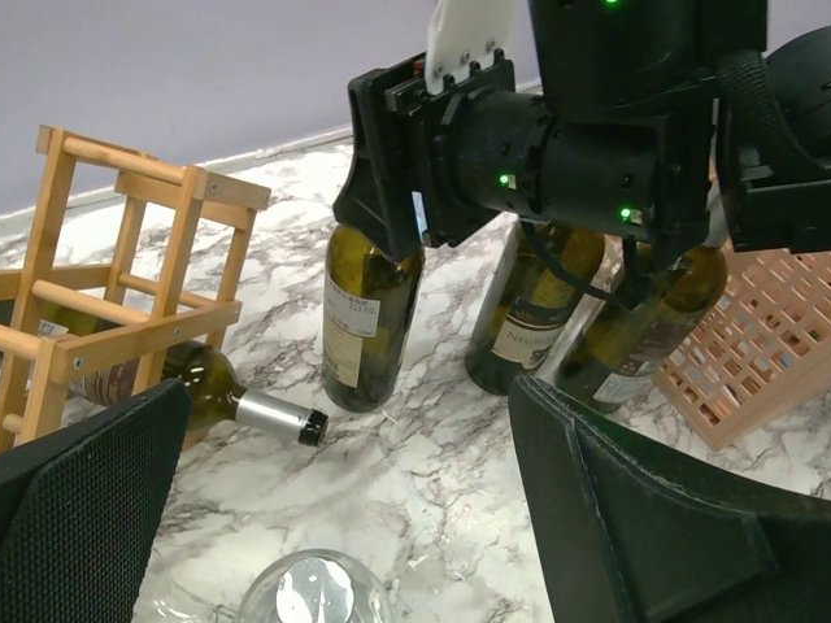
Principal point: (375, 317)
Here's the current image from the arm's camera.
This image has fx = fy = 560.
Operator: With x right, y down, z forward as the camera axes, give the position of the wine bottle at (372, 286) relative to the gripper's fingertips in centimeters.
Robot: (0.5, -4.2, 25.3)
